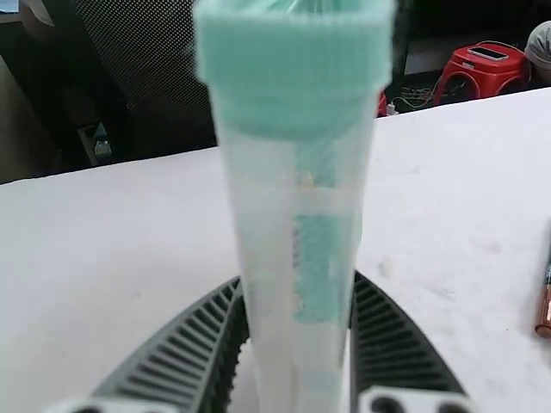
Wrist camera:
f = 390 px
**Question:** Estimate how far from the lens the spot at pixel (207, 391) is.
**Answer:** Around 8.1 cm

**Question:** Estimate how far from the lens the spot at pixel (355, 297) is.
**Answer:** Around 11.5 cm

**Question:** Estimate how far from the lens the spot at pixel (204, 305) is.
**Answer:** Around 10.8 cm

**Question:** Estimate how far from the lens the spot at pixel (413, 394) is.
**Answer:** Around 7.3 cm

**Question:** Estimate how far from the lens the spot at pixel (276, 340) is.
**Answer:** Around 11.2 cm

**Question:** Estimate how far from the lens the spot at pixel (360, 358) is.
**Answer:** Around 8.9 cm

